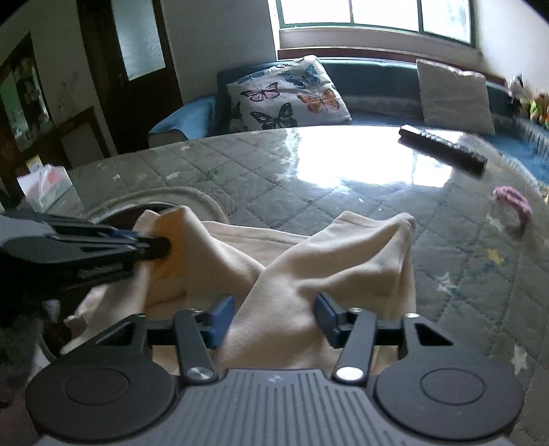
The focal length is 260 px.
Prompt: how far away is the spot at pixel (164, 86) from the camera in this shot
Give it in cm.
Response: about 172.6 centimetres

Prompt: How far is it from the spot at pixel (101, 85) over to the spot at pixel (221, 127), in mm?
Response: about 1449 millimetres

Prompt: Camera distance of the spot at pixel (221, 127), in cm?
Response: about 147.4 centimetres

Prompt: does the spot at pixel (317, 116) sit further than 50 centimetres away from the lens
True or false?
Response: true

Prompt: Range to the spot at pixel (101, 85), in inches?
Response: about 63.7 inches

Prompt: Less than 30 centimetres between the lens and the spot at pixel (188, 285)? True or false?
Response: true

